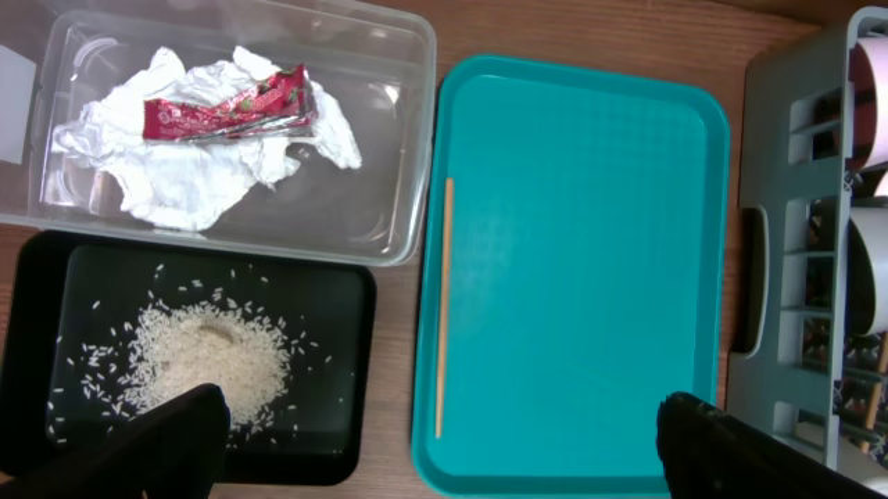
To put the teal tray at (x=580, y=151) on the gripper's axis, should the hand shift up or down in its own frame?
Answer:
down
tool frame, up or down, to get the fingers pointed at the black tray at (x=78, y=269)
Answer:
down
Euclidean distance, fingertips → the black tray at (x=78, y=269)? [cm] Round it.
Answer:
42 cm
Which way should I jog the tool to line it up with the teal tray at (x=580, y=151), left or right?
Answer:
right
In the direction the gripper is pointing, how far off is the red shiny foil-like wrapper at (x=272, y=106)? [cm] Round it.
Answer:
31 cm
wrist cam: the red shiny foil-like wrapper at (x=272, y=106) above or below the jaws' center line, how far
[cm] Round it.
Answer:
up 2 cm
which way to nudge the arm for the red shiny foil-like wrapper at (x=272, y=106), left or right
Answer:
left
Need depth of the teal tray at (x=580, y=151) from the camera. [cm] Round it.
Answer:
45 cm
